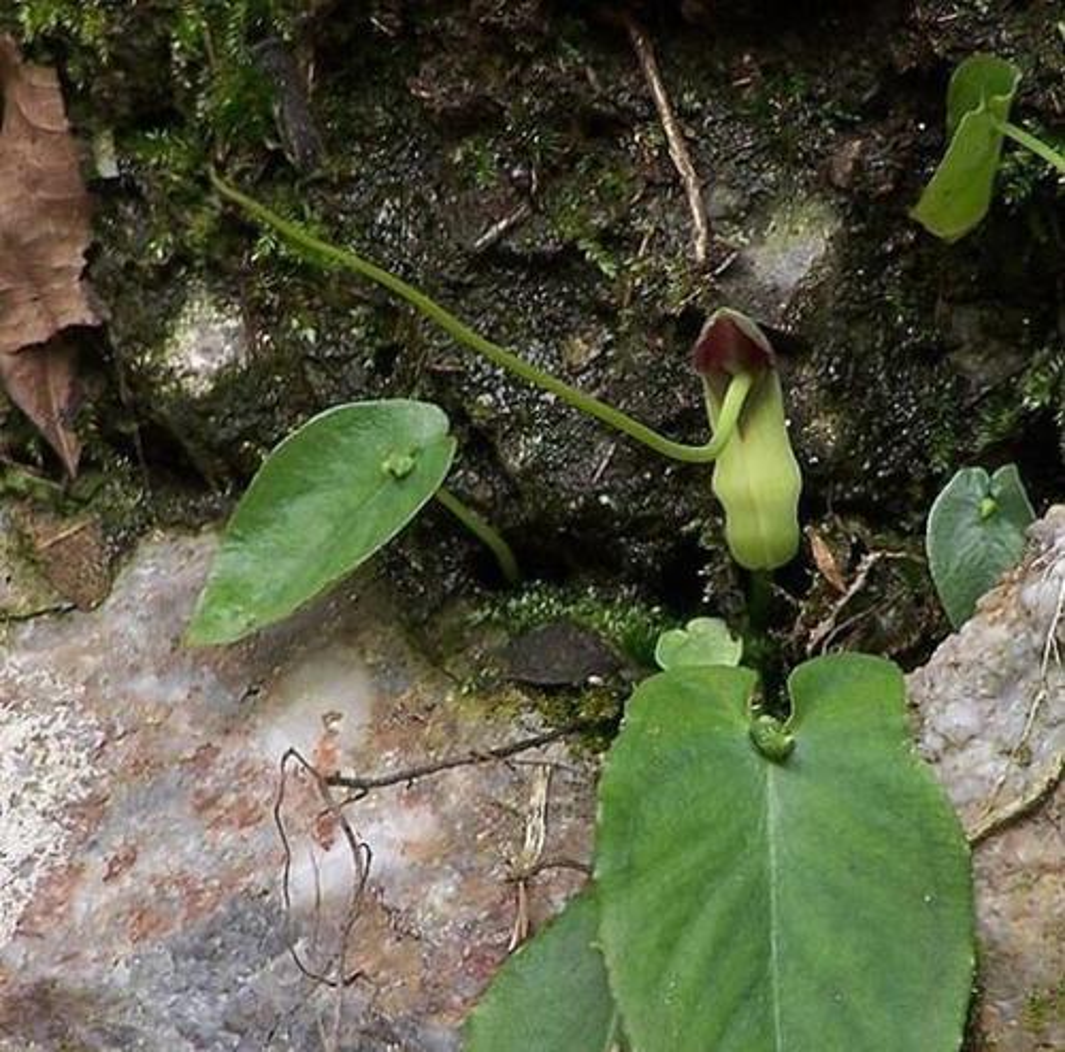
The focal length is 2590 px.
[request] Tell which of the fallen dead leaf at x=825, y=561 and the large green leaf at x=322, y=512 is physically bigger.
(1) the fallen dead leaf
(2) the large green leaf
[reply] 2
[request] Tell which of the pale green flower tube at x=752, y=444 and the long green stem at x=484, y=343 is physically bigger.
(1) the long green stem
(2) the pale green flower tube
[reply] 1
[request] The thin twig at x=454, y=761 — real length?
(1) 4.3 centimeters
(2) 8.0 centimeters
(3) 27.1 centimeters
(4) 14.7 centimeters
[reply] 1
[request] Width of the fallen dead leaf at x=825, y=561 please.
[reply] 0.3 centimeters.
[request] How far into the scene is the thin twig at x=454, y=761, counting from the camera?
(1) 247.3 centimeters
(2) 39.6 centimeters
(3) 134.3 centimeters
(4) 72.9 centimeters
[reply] 2
